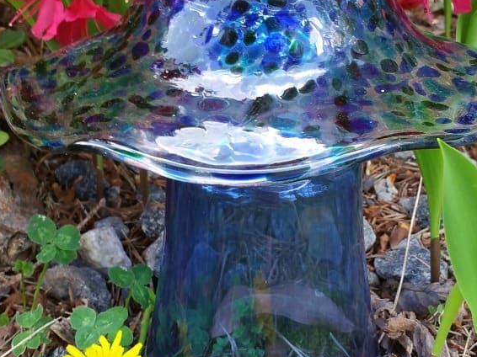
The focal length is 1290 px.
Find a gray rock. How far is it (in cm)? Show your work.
Position in the image: (412, 266)
Endpoints: (374, 258), (447, 268)
Span in the image = √((447 - 374)² + (268 - 258)²) = 74 px
Real span ≈ 4.8 cm
Distance from the camera = focal length · real span / span in the image = 1290 · 4.8 / 74 = 83.7 cm
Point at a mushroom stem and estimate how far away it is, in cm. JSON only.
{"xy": [266, 304], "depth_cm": 69.4}
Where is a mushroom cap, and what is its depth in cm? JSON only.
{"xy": [260, 66], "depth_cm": 60.0}
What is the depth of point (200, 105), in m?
0.593
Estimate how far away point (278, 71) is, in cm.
59.8
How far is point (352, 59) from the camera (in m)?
0.616
